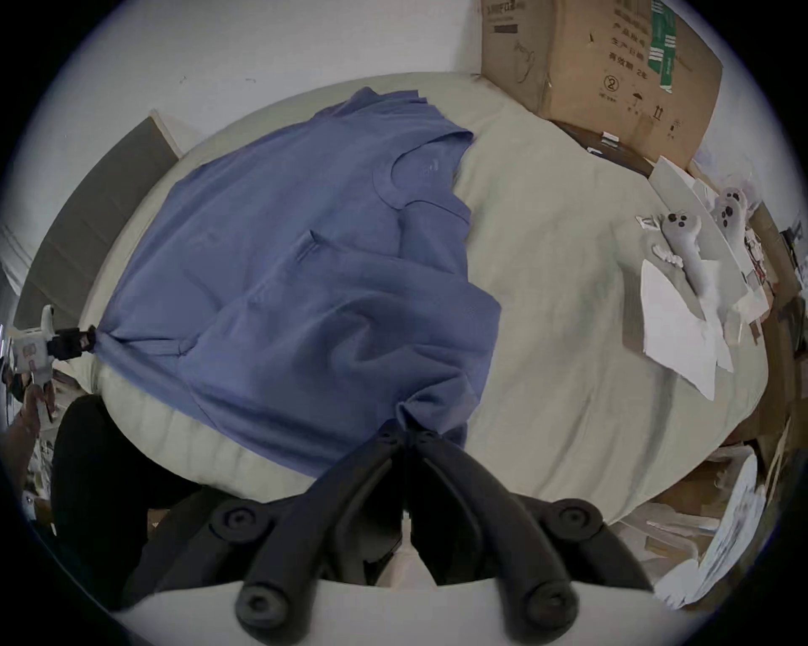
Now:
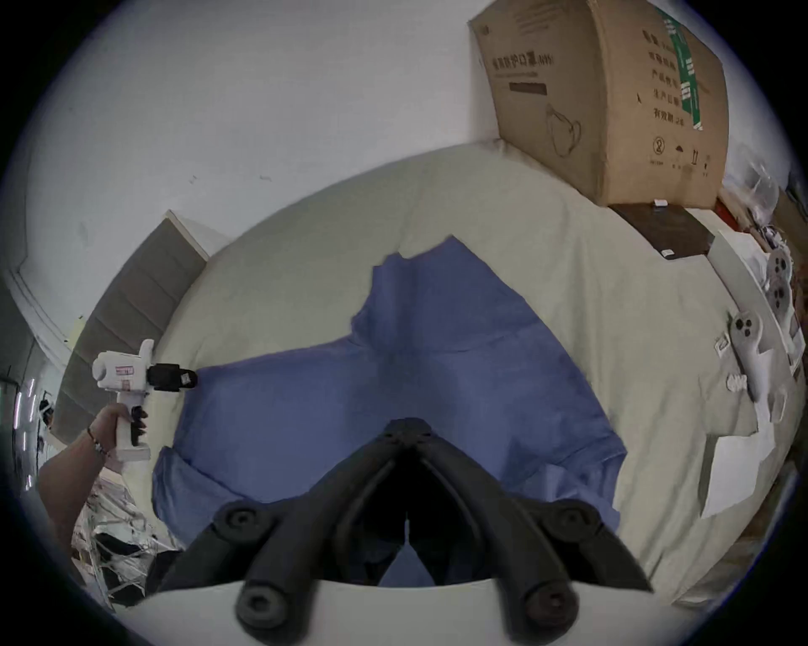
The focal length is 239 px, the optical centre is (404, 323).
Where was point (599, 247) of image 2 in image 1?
[517, 127]
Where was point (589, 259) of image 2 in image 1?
[501, 129]
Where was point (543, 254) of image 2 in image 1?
[458, 120]
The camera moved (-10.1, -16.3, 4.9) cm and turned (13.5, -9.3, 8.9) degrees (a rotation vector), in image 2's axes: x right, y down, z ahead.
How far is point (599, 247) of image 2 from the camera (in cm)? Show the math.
Same point in image 1: (517, 127)
Lens distortion: too large to triangulate
Depth ≈ 25.8 cm
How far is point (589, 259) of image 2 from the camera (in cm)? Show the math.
Same point in image 1: (501, 129)
Lens distortion: too large to triangulate
Depth ≈ 25.3 cm
